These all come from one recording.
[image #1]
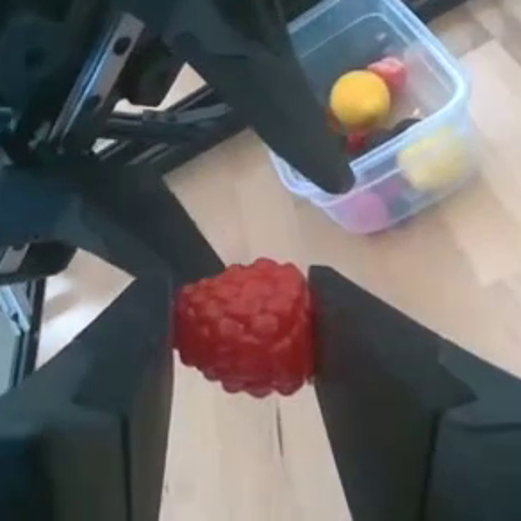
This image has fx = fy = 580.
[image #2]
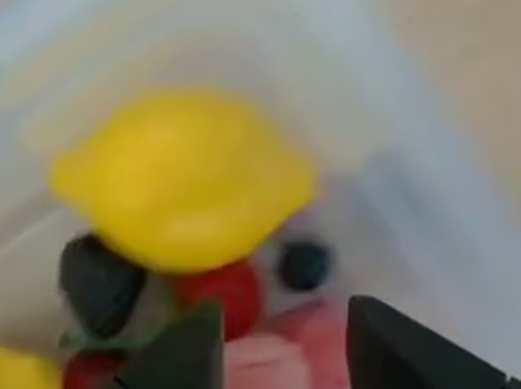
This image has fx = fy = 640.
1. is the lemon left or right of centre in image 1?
right
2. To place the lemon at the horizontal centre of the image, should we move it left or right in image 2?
right
